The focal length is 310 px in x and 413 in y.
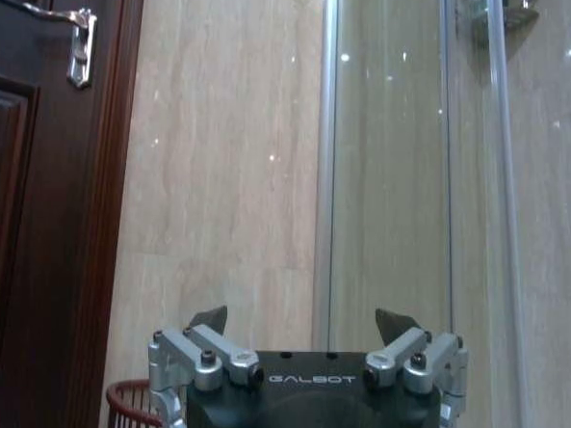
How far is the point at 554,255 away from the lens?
1.08 metres

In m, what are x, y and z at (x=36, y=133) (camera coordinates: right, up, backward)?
(-0.544, 0.132, -0.683)

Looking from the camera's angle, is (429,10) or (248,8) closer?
(429,10)

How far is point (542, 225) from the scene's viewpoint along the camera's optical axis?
1127mm

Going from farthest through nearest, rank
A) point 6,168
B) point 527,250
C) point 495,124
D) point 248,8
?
point 527,250, point 248,8, point 6,168, point 495,124

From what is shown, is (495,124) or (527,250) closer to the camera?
(495,124)

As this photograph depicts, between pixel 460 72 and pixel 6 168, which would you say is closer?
pixel 460 72

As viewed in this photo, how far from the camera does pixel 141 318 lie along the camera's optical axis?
25.99 inches

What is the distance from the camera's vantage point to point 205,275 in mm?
729

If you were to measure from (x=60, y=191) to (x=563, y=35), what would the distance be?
5.455ft

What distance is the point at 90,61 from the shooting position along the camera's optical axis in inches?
28.88

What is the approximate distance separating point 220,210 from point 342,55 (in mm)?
498

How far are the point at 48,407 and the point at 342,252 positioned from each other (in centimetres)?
70.2

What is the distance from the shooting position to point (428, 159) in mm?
630

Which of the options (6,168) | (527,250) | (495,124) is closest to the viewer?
(495,124)

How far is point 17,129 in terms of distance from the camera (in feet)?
2.20

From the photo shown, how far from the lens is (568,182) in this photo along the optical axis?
42.63 inches

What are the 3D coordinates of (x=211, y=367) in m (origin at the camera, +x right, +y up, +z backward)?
(-0.031, -0.048, -0.131)

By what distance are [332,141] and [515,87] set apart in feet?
3.01

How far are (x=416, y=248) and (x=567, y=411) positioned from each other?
86.0cm

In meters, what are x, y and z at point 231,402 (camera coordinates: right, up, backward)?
(-0.021, -0.055, -0.122)

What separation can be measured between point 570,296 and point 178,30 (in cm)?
135.1

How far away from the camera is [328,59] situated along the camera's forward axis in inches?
36.90
